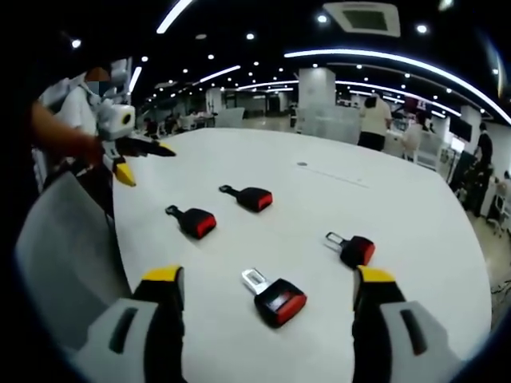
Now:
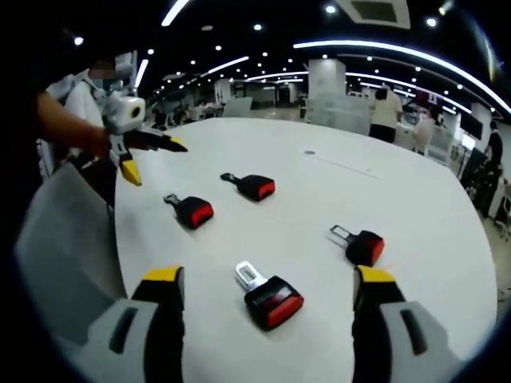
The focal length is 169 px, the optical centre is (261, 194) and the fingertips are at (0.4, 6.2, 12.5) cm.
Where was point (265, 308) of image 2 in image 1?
[273, 307]
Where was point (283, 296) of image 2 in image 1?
[289, 295]
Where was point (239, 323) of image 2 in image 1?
[249, 323]
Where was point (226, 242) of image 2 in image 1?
[230, 250]
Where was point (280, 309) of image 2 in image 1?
[287, 307]
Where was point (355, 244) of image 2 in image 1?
[348, 249]
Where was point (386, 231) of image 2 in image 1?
[377, 236]
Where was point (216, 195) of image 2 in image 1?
[217, 207]
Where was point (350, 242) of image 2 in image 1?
[343, 247]
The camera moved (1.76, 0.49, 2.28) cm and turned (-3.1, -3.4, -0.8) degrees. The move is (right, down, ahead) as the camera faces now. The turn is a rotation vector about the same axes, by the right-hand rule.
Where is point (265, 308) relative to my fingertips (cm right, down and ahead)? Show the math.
Match in image 1: (273, 307)
Lens distortion: too large to triangulate
Estimated depth ≈ 13.3 cm
Right of the camera ≈ 0.3 cm
Down from the camera ≈ 10.8 cm
From the fingertips = (right, down, depth) − fingertips = (0.3, 10.8, 13.3) − (0.4, 6.2, 12.5) = (-0.1, 4.6, 0.8) cm
Would the fingertips close on that exact spot? no
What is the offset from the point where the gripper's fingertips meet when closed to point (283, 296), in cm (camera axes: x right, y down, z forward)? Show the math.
Match in image 1: (289, 295)
Lens distortion: too large to triangulate
Estimated depth ≈ 14.2 cm
Right of the camera ≈ 2.1 cm
Down from the camera ≈ 9.9 cm
From the fingertips = (right, down, depth) − fingertips = (2.1, 9.9, 14.2) − (0.4, 6.2, 12.5) = (1.7, 3.7, 1.7) cm
Would the fingertips close on that exact spot? no
